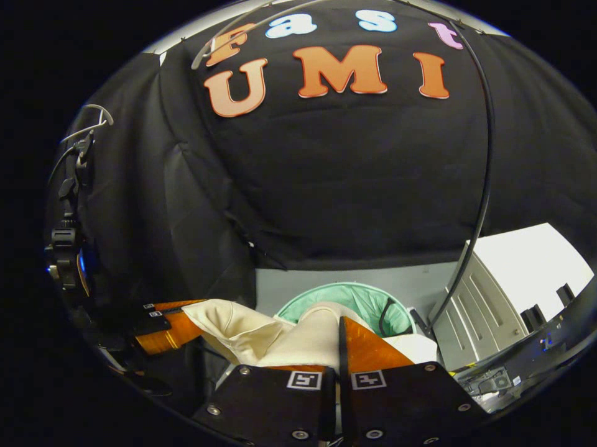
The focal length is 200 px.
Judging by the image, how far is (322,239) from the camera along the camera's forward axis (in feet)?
3.73

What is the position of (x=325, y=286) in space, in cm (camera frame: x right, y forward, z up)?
(7.8, 57.9, -22.0)

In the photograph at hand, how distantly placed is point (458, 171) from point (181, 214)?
1.43 m

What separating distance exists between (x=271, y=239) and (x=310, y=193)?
42.2 centimetres

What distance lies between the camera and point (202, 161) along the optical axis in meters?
0.94

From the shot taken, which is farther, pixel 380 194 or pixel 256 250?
pixel 256 250

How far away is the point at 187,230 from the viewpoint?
92.6 centimetres

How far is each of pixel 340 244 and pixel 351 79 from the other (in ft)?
3.26

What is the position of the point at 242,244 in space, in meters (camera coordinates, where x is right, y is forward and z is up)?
(-0.361, 1.242, -0.152)

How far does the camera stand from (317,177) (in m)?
0.92

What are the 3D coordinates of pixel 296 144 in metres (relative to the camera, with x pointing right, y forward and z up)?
(-0.019, 0.842, 0.406)

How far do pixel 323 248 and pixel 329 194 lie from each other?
393mm

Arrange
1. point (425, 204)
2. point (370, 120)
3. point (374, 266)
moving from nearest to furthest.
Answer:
point (370, 120), point (425, 204), point (374, 266)

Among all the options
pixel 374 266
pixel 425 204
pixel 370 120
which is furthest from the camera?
pixel 374 266

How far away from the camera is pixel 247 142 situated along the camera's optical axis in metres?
0.87

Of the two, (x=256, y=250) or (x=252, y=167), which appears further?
(x=256, y=250)

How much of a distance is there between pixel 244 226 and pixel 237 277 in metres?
0.37

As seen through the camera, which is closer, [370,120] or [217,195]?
[370,120]

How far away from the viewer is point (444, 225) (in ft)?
3.02

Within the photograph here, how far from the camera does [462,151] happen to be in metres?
0.67

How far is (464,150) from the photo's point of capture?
2.190 feet

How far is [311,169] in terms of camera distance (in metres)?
0.90

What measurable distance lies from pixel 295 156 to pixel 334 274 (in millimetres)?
860
